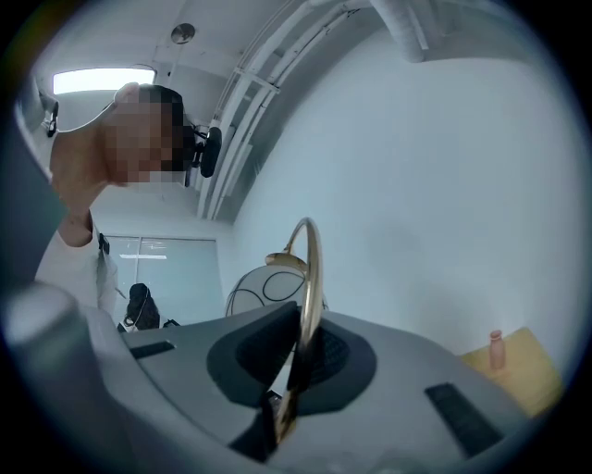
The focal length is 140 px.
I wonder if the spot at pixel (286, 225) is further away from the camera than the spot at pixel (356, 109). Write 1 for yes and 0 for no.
1
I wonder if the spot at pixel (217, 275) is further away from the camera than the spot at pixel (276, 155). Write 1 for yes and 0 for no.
1
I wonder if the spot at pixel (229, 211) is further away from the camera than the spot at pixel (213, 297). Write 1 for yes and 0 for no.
1
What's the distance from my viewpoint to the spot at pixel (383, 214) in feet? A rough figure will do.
Estimated at 2 ft.
